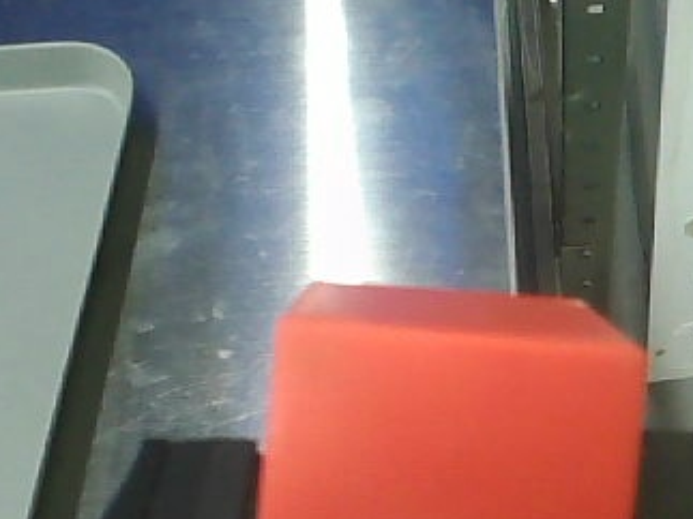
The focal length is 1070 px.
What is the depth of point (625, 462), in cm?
9.2
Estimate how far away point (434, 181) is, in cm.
36.9
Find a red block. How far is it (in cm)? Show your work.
Location: (447, 472)
Opposite edges: (261, 479), (633, 512)
Span in pixels = √((633 − 261)² + (512 − 479)²) = 373 px
Real span ≈ 3.2 cm
Depth = focal length × real span ÷ span in pixels = 1070 × 3.2 ÷ 373 = 9.2 cm
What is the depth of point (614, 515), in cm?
9.2
